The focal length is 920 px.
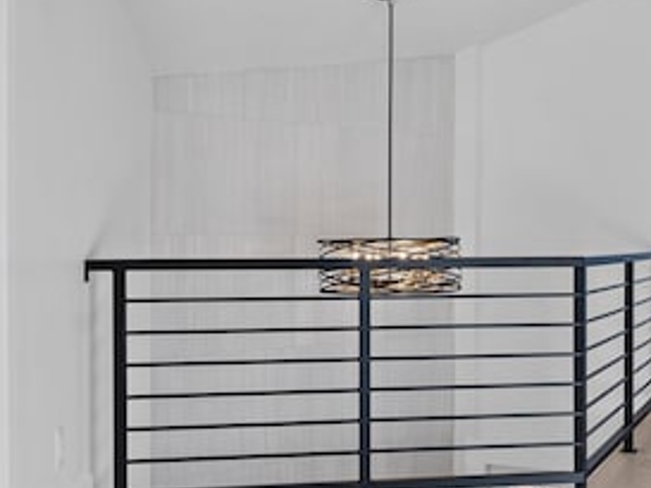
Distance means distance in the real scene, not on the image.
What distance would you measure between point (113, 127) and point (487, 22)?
2213mm

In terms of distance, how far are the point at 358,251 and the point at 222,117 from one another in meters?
1.30

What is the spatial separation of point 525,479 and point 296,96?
2307mm

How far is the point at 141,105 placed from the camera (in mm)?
3820

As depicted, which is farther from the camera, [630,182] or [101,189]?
[630,182]

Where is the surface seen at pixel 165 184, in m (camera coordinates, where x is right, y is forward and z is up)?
(-0.70, 4.28, 0.27)

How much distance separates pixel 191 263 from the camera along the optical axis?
2.89 meters

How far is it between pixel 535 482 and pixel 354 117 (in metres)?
2.29

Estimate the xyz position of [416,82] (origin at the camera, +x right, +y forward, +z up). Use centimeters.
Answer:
(49, 487, 86)

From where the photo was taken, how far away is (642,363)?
453cm

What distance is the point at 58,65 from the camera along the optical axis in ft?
8.35

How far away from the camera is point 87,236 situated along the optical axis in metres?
2.89

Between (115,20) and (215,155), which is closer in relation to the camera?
(115,20)

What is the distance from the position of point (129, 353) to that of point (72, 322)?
123 centimetres

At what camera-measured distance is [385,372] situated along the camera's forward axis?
484 centimetres

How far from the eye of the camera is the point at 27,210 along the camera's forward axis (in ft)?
7.51

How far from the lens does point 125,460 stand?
2.97 m

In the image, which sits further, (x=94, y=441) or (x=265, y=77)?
(x=265, y=77)

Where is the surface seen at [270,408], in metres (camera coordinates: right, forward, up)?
(-0.25, 4.43, -0.78)

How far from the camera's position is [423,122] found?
4884 mm

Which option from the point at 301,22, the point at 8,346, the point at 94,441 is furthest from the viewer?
the point at 301,22

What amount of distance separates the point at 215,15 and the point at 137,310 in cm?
127

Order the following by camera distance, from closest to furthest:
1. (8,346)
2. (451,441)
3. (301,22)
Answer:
1. (8,346)
2. (301,22)
3. (451,441)
